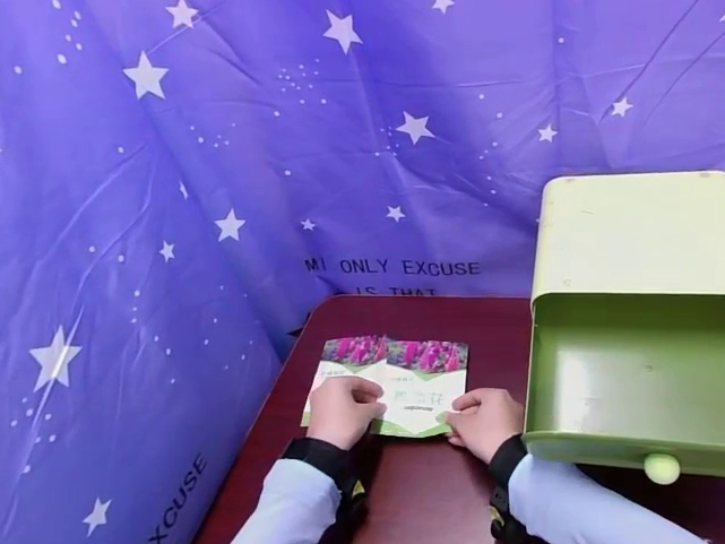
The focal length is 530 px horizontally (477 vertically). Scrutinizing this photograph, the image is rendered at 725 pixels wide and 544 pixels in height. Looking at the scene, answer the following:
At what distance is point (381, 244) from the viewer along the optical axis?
765mm

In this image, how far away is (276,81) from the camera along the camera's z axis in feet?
2.11

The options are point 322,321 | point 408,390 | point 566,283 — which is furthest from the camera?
point 322,321

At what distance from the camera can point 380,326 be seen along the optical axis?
794 millimetres

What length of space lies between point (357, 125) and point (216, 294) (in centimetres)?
27.2

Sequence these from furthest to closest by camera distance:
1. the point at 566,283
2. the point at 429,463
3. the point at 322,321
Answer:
the point at 322,321
the point at 429,463
the point at 566,283

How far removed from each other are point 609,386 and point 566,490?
0.10 metres

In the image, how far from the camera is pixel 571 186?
0.54 meters

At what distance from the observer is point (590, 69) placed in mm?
494

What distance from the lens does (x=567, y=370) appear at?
0.45 metres

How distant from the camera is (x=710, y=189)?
1.570 feet

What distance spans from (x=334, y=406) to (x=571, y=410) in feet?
0.78

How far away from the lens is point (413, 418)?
24.15 inches

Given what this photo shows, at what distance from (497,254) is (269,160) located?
328mm

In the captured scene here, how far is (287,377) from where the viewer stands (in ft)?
2.41

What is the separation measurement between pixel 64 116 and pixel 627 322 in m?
0.50

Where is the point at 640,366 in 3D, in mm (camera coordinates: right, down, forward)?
(239, 92, 433)

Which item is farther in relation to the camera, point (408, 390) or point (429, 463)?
point (408, 390)

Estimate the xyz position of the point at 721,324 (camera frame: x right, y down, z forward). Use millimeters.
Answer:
(323, 54, 441)

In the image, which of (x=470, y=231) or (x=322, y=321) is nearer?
(x=470, y=231)

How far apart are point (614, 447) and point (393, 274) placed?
0.47 metres

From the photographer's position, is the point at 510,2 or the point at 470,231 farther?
the point at 470,231

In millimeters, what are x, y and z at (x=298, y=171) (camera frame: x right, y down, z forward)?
(-82, -148, 723)
